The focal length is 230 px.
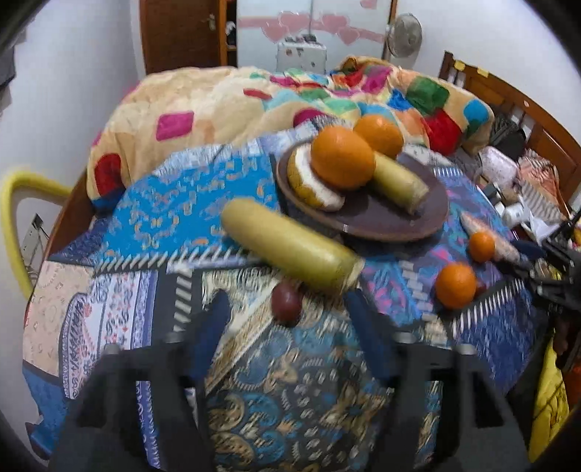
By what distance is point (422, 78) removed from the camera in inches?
20.79

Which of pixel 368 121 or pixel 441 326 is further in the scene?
pixel 368 121

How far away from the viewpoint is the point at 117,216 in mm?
205

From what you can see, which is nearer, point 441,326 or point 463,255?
point 441,326

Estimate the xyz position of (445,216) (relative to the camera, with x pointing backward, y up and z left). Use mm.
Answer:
(-182, 19, -150)

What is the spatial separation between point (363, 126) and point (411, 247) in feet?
0.48

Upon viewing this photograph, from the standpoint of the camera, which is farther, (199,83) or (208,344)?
(199,83)

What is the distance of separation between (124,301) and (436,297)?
0.834 ft

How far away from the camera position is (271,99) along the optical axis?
48.1 cm

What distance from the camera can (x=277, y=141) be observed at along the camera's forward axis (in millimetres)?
395

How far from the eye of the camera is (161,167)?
0.36 meters

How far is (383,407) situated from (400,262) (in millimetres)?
118

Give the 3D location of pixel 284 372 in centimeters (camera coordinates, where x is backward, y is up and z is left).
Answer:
(-12.0, -8.3, 0.4)

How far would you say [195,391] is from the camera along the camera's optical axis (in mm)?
106

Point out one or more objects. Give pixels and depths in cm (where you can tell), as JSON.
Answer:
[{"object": "wooden headboard", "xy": [510, 97]}, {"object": "plate", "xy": [363, 219], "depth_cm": 19.8}]

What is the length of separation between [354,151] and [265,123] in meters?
0.30

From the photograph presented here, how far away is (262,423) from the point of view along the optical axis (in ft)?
0.32

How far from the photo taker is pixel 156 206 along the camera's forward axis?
21.1cm
